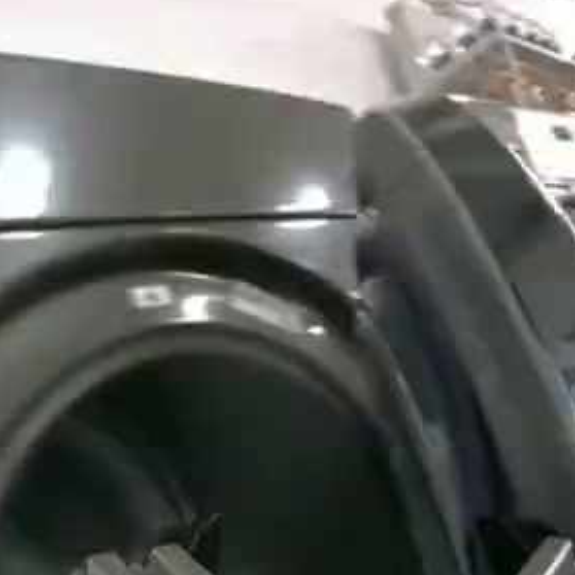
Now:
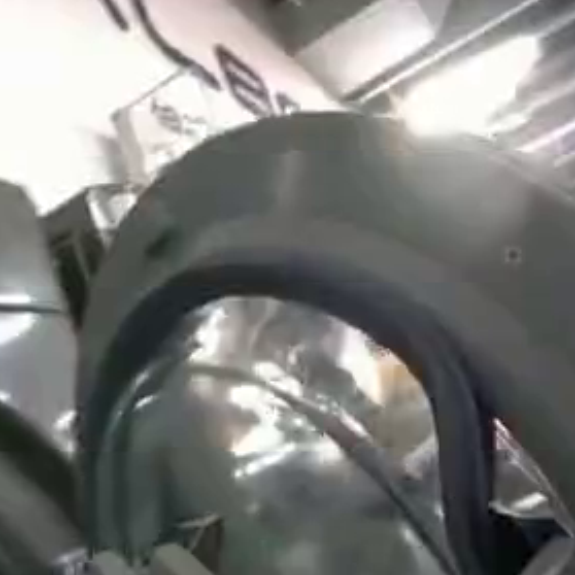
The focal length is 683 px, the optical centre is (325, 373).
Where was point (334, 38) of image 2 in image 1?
out of view
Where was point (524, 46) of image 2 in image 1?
out of view
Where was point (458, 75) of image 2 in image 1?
out of view
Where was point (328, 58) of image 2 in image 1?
out of view
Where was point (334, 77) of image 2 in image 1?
out of view
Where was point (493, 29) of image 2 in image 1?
out of view
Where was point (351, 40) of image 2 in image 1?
out of view
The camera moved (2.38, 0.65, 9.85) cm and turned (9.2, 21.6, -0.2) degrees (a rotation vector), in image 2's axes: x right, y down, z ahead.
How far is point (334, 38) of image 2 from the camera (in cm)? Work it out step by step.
Match in image 1: out of view, so can't triangulate
Depth by eye ≈ 514.2 cm
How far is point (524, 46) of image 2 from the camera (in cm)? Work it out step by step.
Match in image 1: out of view, so can't triangulate
Depth by eye ≈ 638.4 cm
